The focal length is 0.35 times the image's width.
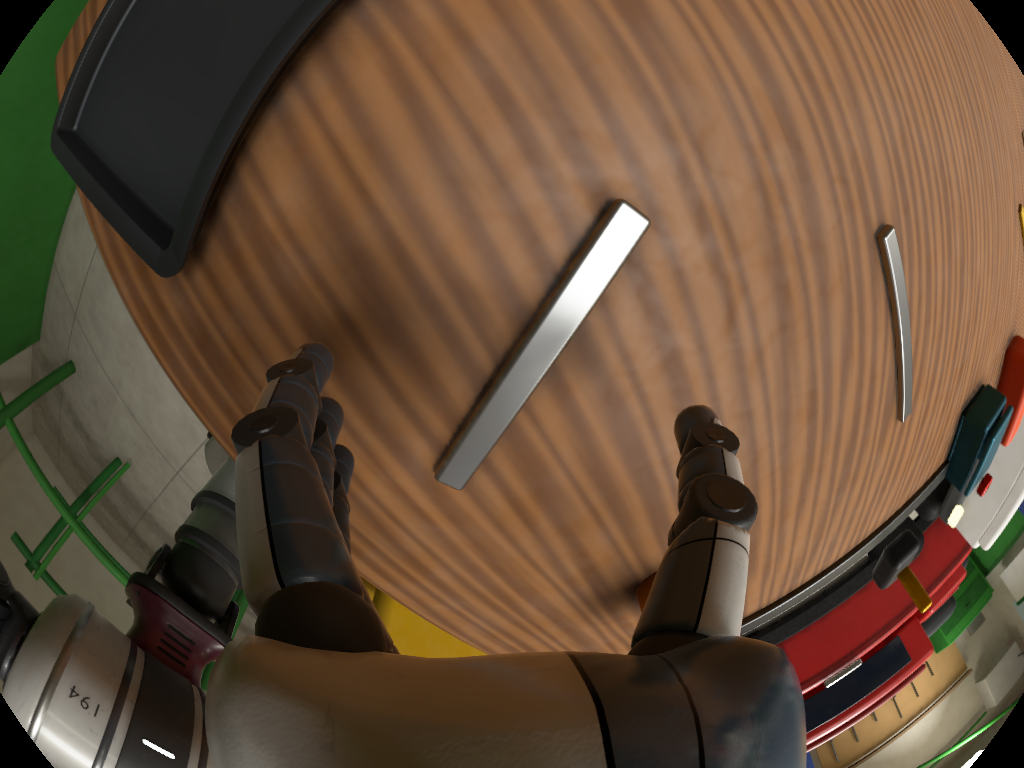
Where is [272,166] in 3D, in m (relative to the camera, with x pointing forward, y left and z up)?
(0.157, 0.146, 0.132)

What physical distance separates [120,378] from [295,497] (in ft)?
7.71

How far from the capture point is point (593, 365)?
0.730 ft

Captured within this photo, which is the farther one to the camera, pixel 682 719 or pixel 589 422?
pixel 589 422

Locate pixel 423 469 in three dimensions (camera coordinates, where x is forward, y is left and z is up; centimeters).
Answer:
(25.7, 6.6, -6.4)

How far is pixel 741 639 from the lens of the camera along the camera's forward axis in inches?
1.37

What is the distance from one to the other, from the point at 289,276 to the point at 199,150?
0.406 ft

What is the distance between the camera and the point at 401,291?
19.8 cm

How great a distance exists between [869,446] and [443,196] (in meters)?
0.51

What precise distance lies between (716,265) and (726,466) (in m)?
0.15

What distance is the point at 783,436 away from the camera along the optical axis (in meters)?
0.26

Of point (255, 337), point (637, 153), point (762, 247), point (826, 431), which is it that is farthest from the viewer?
point (826, 431)

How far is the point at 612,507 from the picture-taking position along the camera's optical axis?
0.28 m

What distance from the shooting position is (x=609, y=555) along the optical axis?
12.32 inches

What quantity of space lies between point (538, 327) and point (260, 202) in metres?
0.19

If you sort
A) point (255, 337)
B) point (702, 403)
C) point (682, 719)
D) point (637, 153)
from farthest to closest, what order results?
1. point (702, 403)
2. point (255, 337)
3. point (637, 153)
4. point (682, 719)

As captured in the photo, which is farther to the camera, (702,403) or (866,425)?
(866,425)

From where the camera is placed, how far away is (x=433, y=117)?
154 mm

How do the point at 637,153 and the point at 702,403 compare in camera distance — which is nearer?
the point at 637,153

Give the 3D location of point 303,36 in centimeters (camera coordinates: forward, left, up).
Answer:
(10.2, 10.9, 18.2)

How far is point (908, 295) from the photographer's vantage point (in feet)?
0.63

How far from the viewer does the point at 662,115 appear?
0.15 m

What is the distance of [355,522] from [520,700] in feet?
1.03
